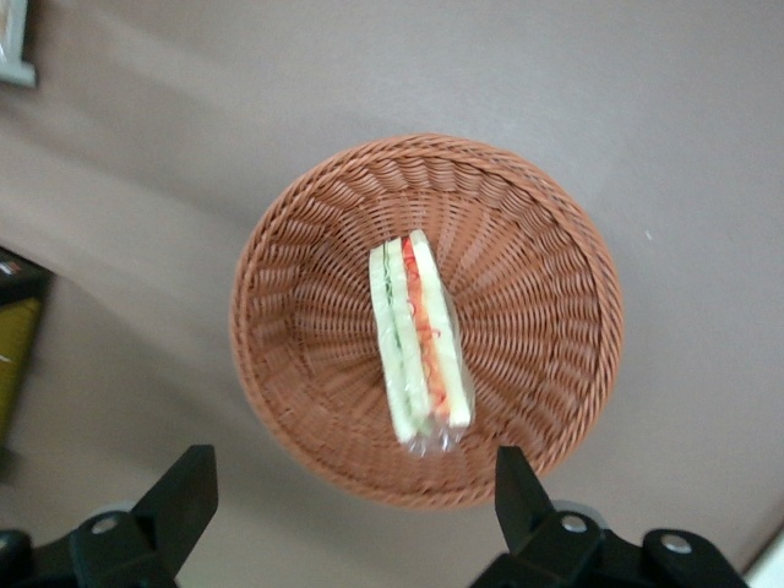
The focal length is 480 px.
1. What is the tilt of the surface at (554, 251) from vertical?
approx. 24 degrees
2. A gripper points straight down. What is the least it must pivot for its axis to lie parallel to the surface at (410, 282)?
approx. 46 degrees
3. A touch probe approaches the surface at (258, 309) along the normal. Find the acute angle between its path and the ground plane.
approx. 30 degrees
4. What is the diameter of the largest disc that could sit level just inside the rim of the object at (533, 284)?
approx. 0.27 m
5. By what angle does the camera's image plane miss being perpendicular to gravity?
approx. 14 degrees
